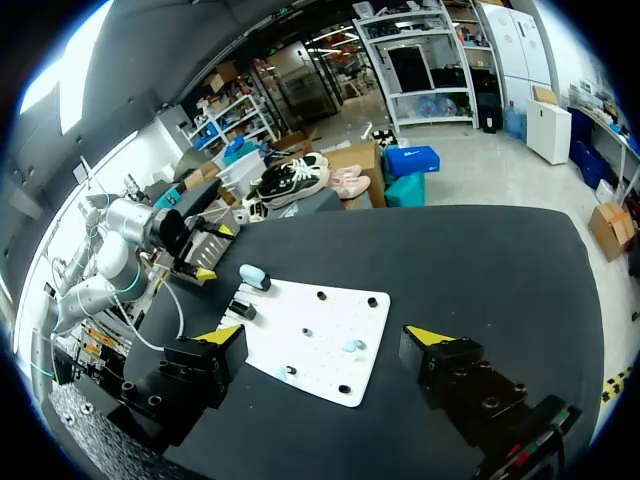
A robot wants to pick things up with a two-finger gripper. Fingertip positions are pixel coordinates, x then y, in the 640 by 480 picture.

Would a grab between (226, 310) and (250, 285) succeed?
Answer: No

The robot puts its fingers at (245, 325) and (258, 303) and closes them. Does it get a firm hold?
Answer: Yes

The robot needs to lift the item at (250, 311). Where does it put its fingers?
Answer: [[242, 298], [251, 329]]

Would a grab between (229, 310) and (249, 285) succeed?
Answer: No

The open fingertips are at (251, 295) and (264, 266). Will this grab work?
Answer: Yes

